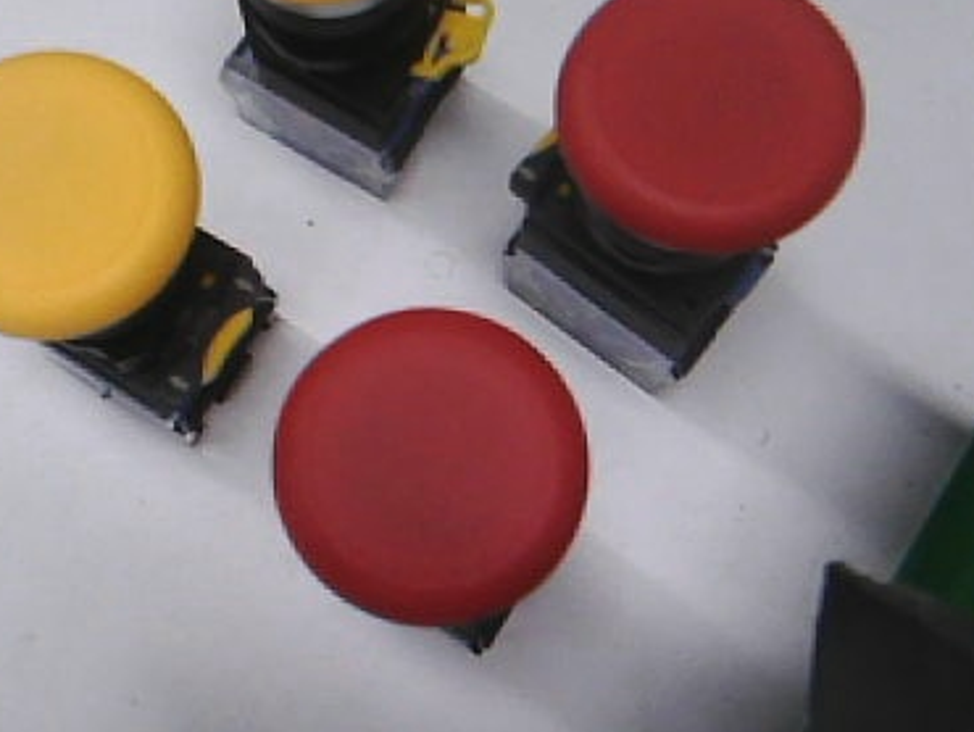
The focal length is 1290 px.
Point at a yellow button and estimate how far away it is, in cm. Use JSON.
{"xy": [51, 175], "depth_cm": 16.4}
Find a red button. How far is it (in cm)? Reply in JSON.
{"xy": [430, 438], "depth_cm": 15.4}
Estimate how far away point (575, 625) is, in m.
0.222
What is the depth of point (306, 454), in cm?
15.5
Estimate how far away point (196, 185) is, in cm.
16.6
